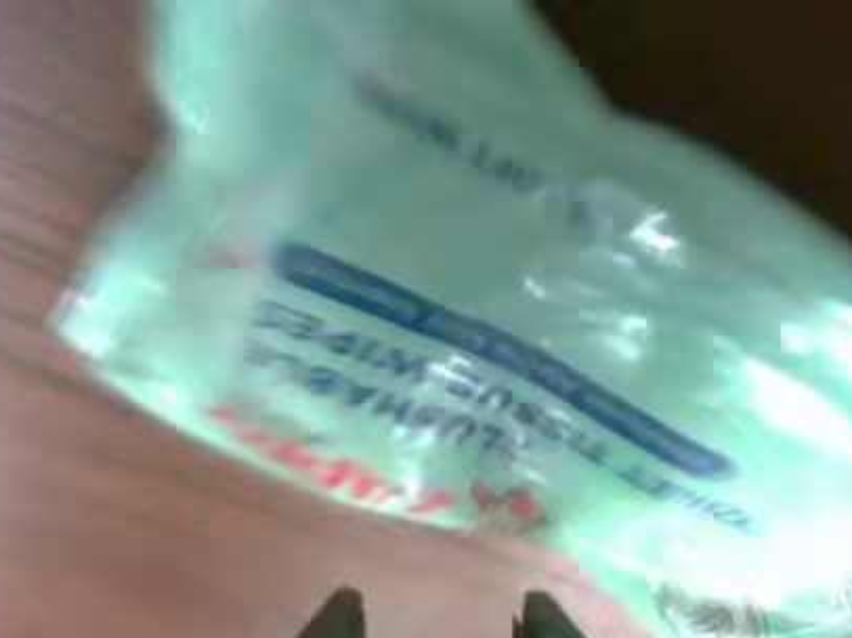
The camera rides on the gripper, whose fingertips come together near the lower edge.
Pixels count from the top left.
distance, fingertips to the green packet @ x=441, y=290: 46 millimeters
